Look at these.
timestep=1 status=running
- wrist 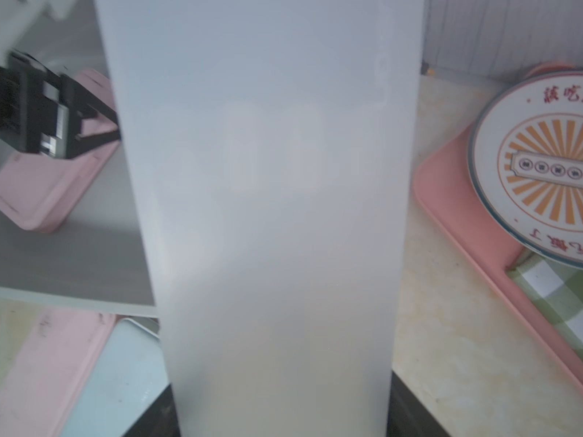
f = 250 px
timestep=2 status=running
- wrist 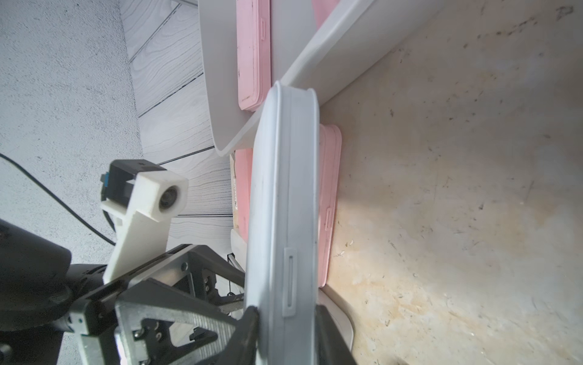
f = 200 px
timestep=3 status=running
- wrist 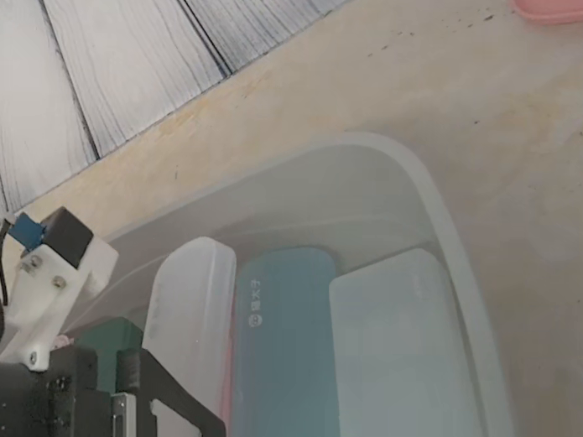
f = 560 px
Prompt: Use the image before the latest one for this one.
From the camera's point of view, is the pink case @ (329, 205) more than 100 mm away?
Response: Yes

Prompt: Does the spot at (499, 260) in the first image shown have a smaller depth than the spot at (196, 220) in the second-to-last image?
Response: Yes

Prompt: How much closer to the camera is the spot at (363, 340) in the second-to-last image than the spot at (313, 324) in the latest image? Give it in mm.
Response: 183 mm

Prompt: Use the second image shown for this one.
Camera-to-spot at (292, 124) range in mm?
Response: 96 mm

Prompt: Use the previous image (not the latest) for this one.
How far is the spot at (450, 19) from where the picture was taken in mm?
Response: 136 mm

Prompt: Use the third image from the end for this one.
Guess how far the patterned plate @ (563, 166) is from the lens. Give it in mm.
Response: 260 mm

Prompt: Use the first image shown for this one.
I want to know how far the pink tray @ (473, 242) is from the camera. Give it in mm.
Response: 263 mm

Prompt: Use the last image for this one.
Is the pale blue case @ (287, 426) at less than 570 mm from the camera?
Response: Yes

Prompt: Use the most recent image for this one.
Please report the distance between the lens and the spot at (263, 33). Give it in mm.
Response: 633 mm

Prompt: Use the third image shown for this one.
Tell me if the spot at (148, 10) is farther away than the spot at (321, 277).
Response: Yes

